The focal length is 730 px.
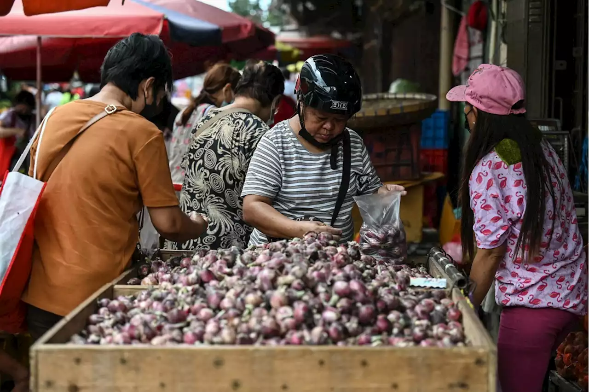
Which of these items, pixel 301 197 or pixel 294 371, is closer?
pixel 294 371

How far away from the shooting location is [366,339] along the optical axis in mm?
2166

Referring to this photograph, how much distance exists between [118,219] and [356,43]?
22.4 m

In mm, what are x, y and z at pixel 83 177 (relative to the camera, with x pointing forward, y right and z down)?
(2756, -794, -71)

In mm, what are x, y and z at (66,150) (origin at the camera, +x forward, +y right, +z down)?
(2787, -868, -171)

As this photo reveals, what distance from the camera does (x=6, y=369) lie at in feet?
12.5

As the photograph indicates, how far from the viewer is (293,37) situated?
2316cm

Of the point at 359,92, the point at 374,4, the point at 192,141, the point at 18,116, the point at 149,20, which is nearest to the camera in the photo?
the point at 359,92

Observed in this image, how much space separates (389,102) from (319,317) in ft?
19.3

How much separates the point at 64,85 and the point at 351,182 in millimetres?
20961

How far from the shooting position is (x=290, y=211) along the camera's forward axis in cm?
341

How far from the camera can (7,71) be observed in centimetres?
1014

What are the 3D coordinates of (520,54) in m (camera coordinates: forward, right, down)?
(6.20, 1.91, -1.20)

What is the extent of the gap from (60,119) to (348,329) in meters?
1.41

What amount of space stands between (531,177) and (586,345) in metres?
1.77

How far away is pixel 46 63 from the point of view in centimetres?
850

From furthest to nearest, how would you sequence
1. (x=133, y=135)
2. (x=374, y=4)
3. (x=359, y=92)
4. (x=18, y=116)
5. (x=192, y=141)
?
(x=374, y=4) → (x=18, y=116) → (x=192, y=141) → (x=359, y=92) → (x=133, y=135)

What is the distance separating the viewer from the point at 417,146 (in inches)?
277

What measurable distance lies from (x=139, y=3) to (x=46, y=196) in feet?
13.7

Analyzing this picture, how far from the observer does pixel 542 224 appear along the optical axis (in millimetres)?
2850

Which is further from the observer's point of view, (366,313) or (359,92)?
(359,92)

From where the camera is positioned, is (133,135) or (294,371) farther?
(133,135)

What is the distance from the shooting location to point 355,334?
2.20 m
